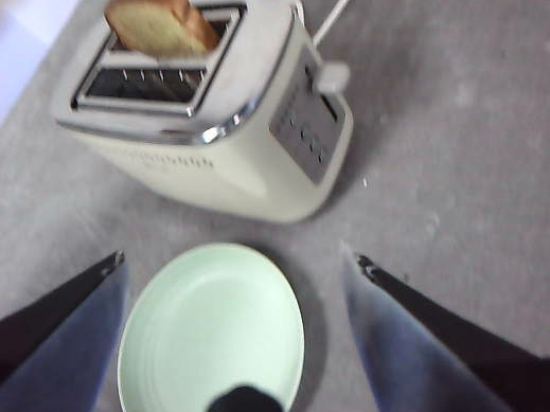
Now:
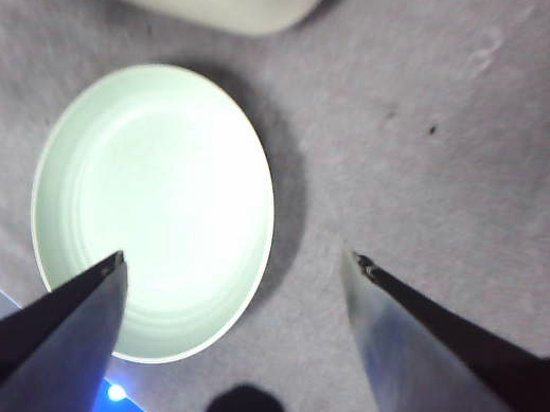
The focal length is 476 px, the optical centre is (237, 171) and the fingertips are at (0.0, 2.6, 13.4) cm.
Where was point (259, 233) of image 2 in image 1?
[294, 357]
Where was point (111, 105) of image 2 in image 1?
[185, 275]
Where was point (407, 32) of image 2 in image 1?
[382, 218]
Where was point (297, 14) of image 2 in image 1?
[311, 207]
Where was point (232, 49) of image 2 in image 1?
[270, 233]
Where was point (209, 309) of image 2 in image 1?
out of view
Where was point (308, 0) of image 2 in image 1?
[317, 200]
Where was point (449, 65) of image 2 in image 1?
[411, 236]
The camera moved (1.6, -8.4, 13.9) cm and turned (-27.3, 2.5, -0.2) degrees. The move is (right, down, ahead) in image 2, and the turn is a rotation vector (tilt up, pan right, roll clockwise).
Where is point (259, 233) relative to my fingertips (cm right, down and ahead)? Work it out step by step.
Match in image 1: (294, 357)
Lens distortion: small
Without the rotation = (294, 357) rotated by (27.3, -2.5, 0.2) degrees = (269, 121)
Shift in y = 121 - 233 = -112 px
Pixels from centre = 121 - 171 = -50 px
Depth = (focal length * move down - pixels from centre * move ahead) / shift = (476 * (-8.4) - (-50) * 13.9) / (-112) = (-3998.4 - (-695)) / (-112) = -3303.4 / (-112) = 29.5 cm
Right of the camera = (x - centre x) * depth / focal length = (259 - 237) * 29.5 / 476 = 1.4 cm
Down from the camera = (y - centre y) * depth / focal length = (233 - 171) * 29.5 / 476 = 3.8 cm
Offset = (right, down, depth) - fingertips = (1.4, 3.8, 29.5) - (0.0, 2.6, 13.4) = (1.4, 1.2, 16.1) cm
If I closed now, would that point be between the fingertips? no
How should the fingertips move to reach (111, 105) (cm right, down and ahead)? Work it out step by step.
Match in image 1: (185, 275)
Lens distortion: small
Without the rotation = (185, 275) rotated by (27.3, -2.5, 0.2) degrees = (163, 43)
Shift in y = 43 - 105 = -62 px
Pixels from centre = 43 - 171 = -128 px
Depth = (focal length * move down - pixels from centre * move ahead) / shift = (476 * (-8.4) - (-128) * 13.9) / (-62) = (-3998.4 - (-1779.2)) / (-62) = -2219.2 / (-62) = 35.8 cm
Right of the camera = (x - centre x) * depth / focal length = (111 - 237) * 35.8 / 476 = -9.5 cm
Down from the camera = (y - centre y) * depth / focal length = (105 - 171) * 35.8 / 476 = -5.0 cm
Offset = (right, down, depth) - fingertips = (-9.5, -5.0, 35.8) - (0.0, 2.6, 13.4) = (-9.5, -7.6, 22.4) cm
If I closed now, would that point be between the fingertips? no
